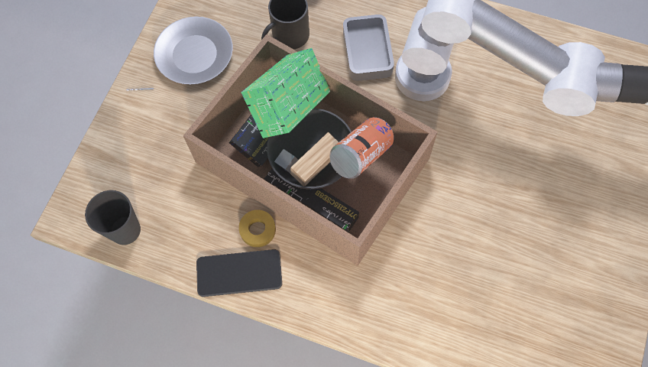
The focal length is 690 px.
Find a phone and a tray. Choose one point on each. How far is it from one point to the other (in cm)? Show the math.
Phone: pixel (238, 273), depth ≈ 126.0 cm
Tray: pixel (367, 47), depth ≈ 144.3 cm
Offset in the image plane ≈ 51.4 cm
Depth offset = 144.3 − 126.0 = 18.3 cm
Total distance = √(offset in the image plane² + depth offset²) = √(51.4² + 18.3²) = 54.6 cm
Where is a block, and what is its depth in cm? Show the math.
Pixel: (313, 160)
Edge pixels: (296, 178), (336, 140)
Apparent size = √((336 − 296)² + (178 − 140)²) = 55 px
True size ≈ 10.2 cm
Depth = focal length × true size / apparent size = 690 × 10.2 / 55 = 128.0 cm
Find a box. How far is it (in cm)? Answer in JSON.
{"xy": [318, 202], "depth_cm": 127.7}
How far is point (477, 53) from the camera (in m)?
1.436
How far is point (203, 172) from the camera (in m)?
1.346
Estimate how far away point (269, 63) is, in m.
1.379
